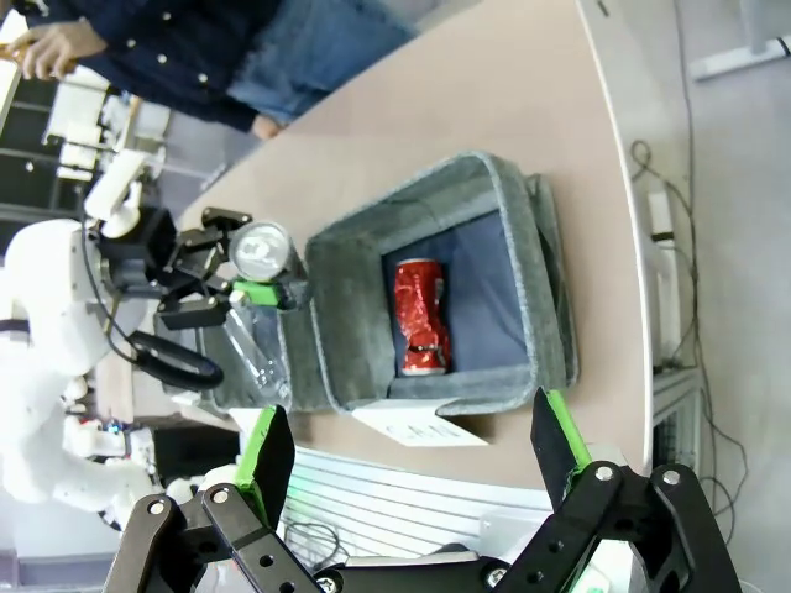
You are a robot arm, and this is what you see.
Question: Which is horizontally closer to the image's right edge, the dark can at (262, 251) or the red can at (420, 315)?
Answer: the red can

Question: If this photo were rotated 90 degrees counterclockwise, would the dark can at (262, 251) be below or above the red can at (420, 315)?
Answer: below

